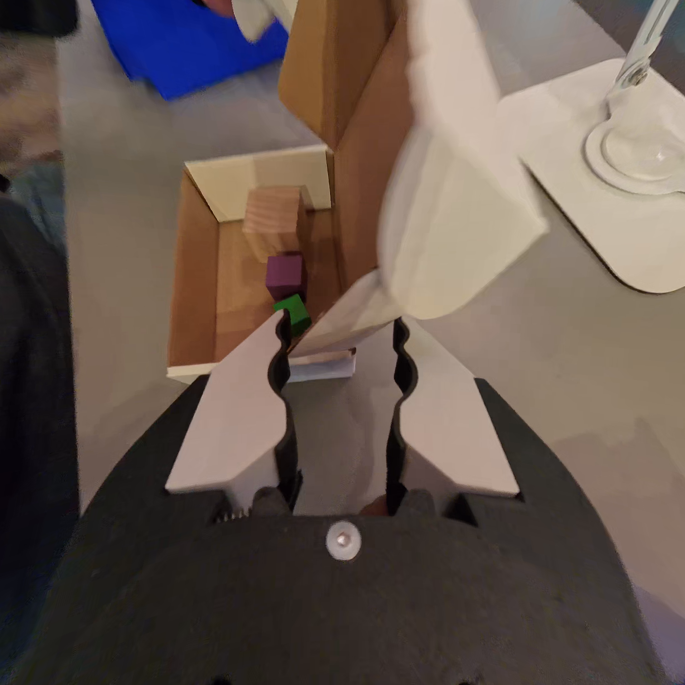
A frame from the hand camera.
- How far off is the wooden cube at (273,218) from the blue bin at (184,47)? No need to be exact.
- around 23 centimetres
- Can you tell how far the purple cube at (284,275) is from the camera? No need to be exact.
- around 20 centimetres
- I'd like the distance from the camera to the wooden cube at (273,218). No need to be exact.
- around 20 centimetres
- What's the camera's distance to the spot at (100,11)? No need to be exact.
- around 23 centimetres
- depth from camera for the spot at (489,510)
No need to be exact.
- around 6 centimetres
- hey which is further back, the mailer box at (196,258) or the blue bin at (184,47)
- the blue bin
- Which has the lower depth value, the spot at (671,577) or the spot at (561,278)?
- the spot at (671,577)
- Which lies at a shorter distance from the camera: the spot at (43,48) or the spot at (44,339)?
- the spot at (44,339)
